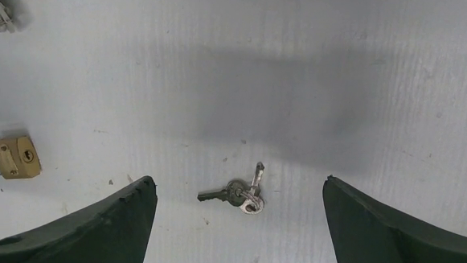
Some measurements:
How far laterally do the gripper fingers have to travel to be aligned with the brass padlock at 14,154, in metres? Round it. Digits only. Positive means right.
-0.16

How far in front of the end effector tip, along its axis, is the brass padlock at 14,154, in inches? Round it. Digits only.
2

